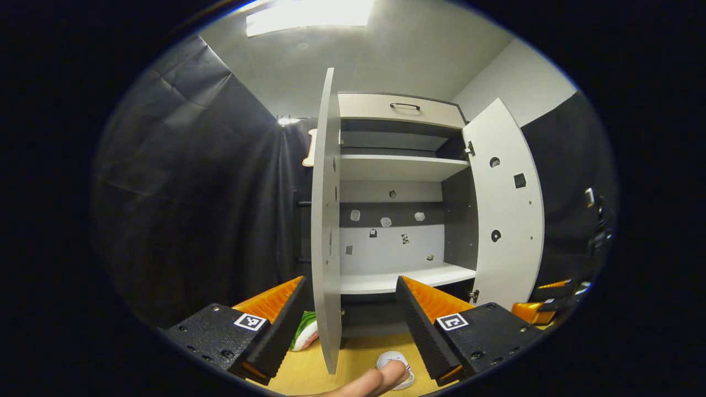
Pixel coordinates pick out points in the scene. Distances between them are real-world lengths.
**How far would I have to move to get from pixel (427, 204) to pixel (356, 280) in a straight line? Tell me briefly.**
47.9 centimeters

**what depth is pixel (356, 280) at
Tell me briefly.**
52.7 centimeters, roughly.

**Can you tell if pixel (483, 150) is closer to the camera than pixel (289, 95)?**
Yes

**what is distance of pixel (427, 204) to the camera
Tell me briefly.**
Approximately 74.1 centimeters.

**Identify whichever of pixel (431, 297) and pixel (362, 139) lies farther from the camera. Tell me briefly.**
Pixel (362, 139), I'd say.

**Is the separation between pixel (381, 216) and the camera under 42 centimeters?**
No

**If you stretched a string from pixel (289, 95) straight to pixel (381, 216), how long would it be? Tell me briefly.**
About 147.1 centimeters, straight-line.

**Find the real distance, not the image one, between pixel (362, 139) and pixel (483, 150). Tell me briefly.**
Just about 48.3 centimeters.

